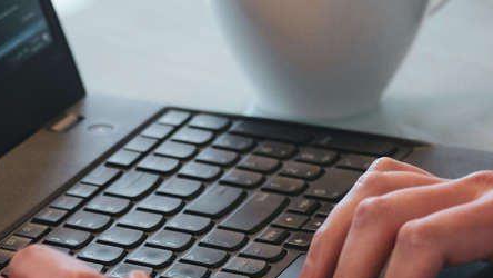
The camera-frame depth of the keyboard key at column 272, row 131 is 0.815 meters.
